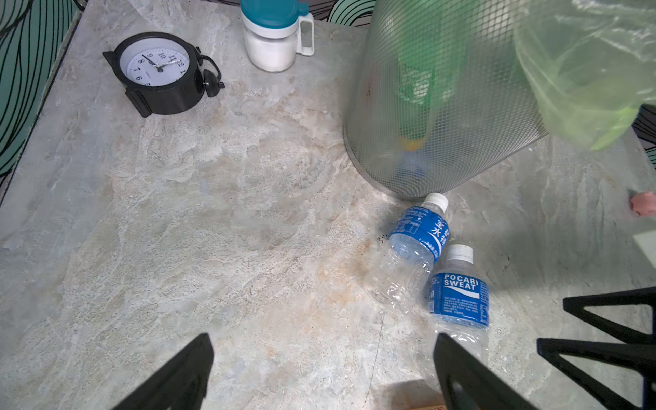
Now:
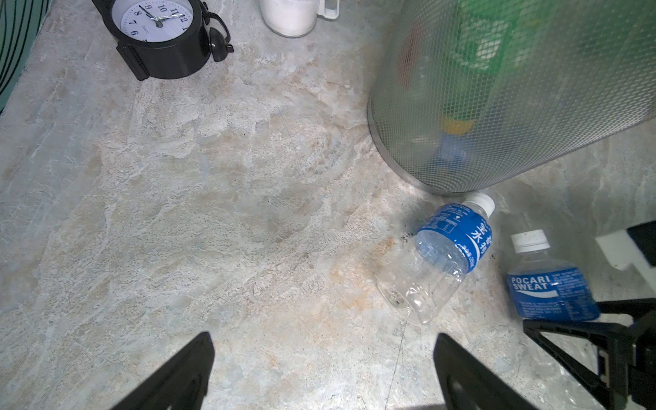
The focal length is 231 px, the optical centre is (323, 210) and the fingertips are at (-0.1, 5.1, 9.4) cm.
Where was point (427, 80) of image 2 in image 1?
[384, 110]
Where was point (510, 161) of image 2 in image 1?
[457, 170]
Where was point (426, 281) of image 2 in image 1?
[402, 277]
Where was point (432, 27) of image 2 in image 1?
[382, 72]
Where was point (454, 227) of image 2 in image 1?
[418, 228]
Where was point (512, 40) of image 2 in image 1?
[436, 85]
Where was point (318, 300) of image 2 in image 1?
[307, 297]
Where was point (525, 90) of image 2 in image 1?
[453, 117]
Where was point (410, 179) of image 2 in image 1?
[382, 188]
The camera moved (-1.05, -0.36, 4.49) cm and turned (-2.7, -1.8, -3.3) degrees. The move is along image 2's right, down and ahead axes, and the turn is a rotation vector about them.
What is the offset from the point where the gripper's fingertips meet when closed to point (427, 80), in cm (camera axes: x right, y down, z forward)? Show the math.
Same point in image 1: (384, 110)
Lens distortion: small
With the camera's turn undone = (384, 110) rotated by (2.7, 1.8, 3.3) degrees = (399, 100)
Shift in x = 399 − 427 = -28 px
Pixels from centre = 399 − 323 = 76 px
Depth = (focal length × move right − pixels from centre × move ahead) ÷ shift = (231 × (-1.05) − 76 × 4.49) ÷ (-28) = (-242.55 − 341.24) ÷ (-28) = -583.79 ÷ (-28) = 20.8 cm
Right of the camera ≈ 9.4 cm
Down from the camera ≈ -10.9 cm
Offset = (right, down, depth) − fingertips = (9.4, -10.9, 20.8) − (-0.1, 5.1, 9.4) = (9.5, -16.0, 11.4) cm
Would the fingertips close on that exact spot? no
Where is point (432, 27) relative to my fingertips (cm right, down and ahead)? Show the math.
Same point in image 1: (382, 72)
Lens distortion: small
With the camera's turn undone = (382, 72) rotated by (2.7, 1.8, 3.3) degrees = (400, 59)
Shift in x = 400 − 432 = -32 px
Pixels from centre = 400 − 323 = 77 px
Depth = (focal length × move right − pixels from centre × move ahead) ÷ shift = (231 × (-1.05) − 77 × 4.49) ÷ (-32) = (-242.55 − 345.73) ÷ (-32) = -588.28 ÷ (-32) = 18.4 cm
Right of the camera ≈ 8.7 cm
Down from the camera ≈ -13.7 cm
Offset = (right, down, depth) − fingertips = (8.7, -13.7, 18.4) − (-0.1, 5.1, 9.4) = (8.8, -18.8, 9.0) cm
Would the fingertips close on that exact spot? no
